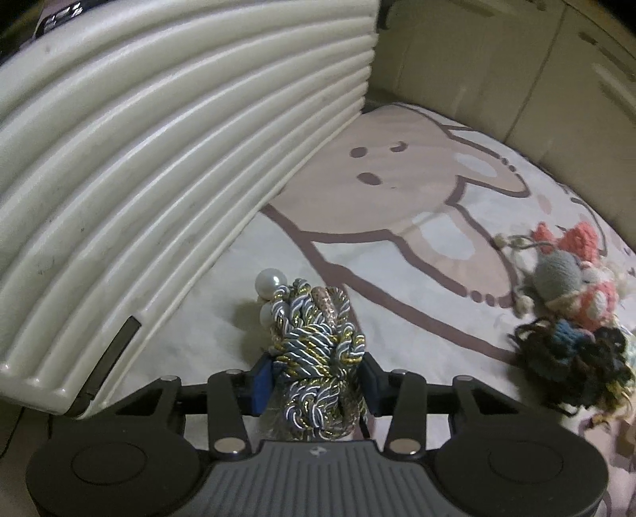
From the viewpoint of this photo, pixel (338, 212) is 24 cm away.
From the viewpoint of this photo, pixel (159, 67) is 9 cm away.
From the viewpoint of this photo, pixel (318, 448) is 6 cm away.
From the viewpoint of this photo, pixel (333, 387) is 12 cm away.
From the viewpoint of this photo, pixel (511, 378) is 18 cm away.
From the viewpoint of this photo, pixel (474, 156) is 33 cm away.
